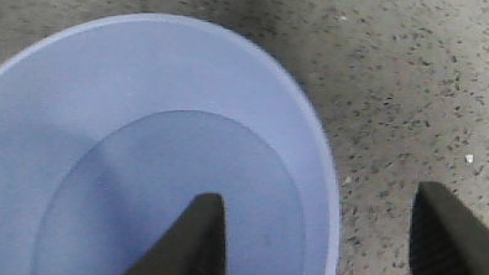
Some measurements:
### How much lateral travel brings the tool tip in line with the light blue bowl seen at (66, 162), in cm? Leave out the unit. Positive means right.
-10.6

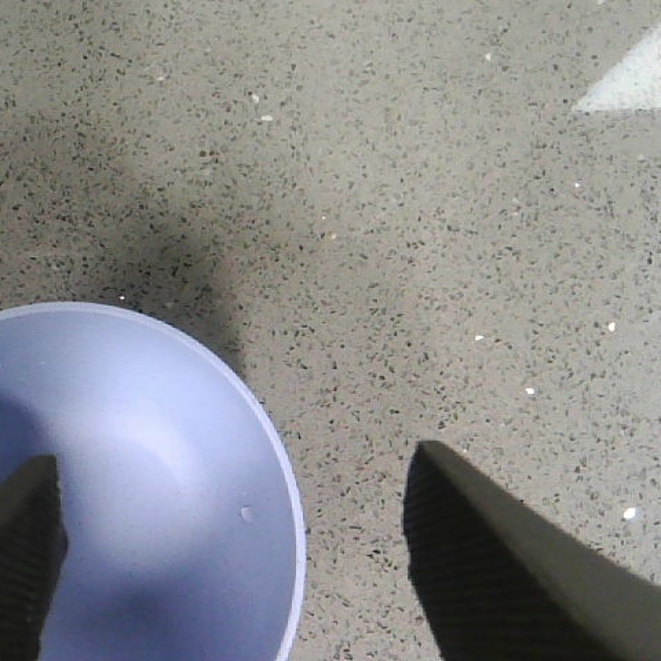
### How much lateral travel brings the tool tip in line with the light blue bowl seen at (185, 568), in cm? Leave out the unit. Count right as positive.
-1.9

